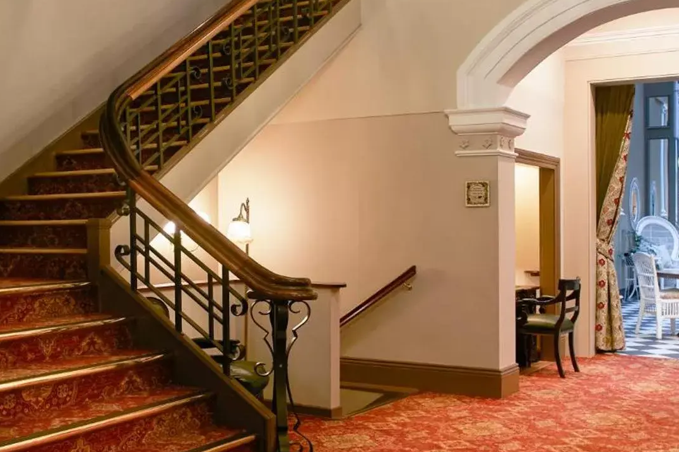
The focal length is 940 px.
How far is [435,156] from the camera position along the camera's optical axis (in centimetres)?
785

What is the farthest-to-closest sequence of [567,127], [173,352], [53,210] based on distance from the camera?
1. [567,127]
2. [53,210]
3. [173,352]

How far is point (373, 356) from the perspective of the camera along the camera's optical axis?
8.11 meters

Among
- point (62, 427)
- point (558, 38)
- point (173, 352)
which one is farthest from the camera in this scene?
point (558, 38)

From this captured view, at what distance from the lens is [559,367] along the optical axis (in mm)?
8694

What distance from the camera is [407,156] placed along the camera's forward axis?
7.96 meters

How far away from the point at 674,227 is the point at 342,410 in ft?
36.2

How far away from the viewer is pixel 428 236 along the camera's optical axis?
790 centimetres

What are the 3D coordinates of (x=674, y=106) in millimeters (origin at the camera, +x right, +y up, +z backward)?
(6213, 2232, -17914)

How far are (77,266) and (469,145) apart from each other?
3.57 m

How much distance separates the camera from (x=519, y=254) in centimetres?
1127

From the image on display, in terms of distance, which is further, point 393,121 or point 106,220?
point 393,121

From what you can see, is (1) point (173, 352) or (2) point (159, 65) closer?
(1) point (173, 352)

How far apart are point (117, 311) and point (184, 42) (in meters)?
2.17

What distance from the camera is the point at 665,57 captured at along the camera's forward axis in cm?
996

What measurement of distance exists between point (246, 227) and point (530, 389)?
276cm

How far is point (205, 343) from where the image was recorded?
5.47 metres

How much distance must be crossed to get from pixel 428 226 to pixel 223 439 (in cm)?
369

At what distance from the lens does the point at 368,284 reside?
321 inches

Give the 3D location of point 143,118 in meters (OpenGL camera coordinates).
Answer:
(-1.54, 0.84, -7.26)

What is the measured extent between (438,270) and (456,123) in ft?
4.00

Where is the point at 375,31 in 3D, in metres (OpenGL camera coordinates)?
(0.31, 1.68, -8.08)
